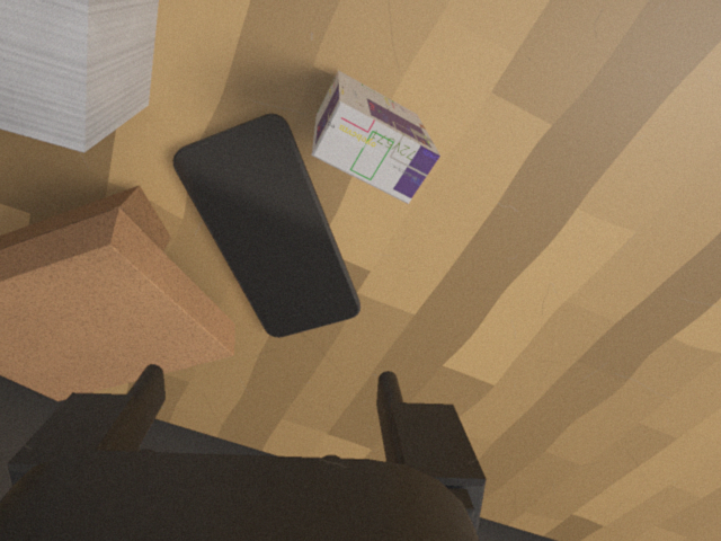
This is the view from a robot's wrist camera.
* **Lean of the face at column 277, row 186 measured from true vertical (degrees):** 90°
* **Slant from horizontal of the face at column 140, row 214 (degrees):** 90°
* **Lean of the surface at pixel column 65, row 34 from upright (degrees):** 90°
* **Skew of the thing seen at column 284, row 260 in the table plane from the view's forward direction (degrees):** 14°
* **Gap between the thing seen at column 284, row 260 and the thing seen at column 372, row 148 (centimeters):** 1.7 centimeters
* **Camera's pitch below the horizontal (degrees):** 57°
